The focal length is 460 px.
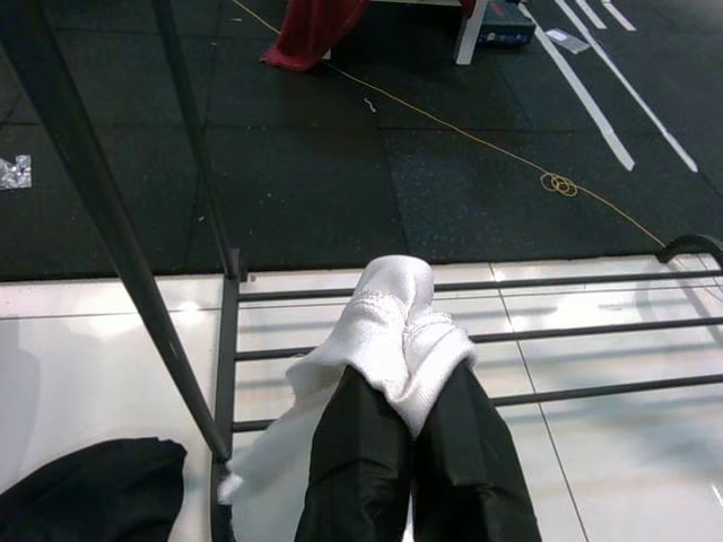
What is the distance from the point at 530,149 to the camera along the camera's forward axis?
48.16 inches

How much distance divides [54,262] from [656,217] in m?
1.346

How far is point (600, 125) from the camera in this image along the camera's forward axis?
1.327 meters

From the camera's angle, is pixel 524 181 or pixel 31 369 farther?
pixel 524 181

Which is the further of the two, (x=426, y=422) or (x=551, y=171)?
(x=551, y=171)

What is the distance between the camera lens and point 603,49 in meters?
1.604

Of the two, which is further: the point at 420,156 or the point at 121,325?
the point at 420,156

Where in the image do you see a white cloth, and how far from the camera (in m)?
(395, 315), 0.091 m

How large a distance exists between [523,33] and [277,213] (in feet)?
3.562

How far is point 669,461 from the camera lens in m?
0.790

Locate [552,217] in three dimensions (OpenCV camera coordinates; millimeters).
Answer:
(442, -129, 1083)

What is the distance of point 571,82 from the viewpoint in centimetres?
144.7

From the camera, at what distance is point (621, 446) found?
0.794m

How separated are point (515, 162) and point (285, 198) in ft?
1.980

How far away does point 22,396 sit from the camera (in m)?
0.726

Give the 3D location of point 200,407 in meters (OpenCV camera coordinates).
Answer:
(-0.160, 0.131, 0.440)

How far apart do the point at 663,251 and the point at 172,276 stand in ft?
3.521

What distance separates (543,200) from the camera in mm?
1112
